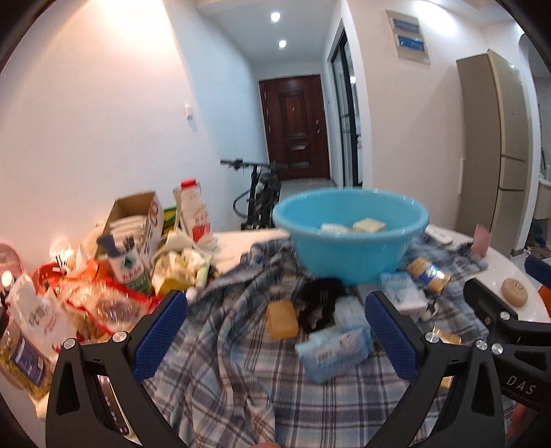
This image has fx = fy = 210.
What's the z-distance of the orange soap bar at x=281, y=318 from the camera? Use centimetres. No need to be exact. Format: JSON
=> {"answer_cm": 28}
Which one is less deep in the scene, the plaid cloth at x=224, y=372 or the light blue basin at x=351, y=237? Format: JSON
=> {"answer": "plaid cloth"}
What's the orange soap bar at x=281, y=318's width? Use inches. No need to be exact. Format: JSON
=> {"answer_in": 2}
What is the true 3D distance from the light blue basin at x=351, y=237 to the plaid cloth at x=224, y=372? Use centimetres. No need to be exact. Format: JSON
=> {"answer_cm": 23}
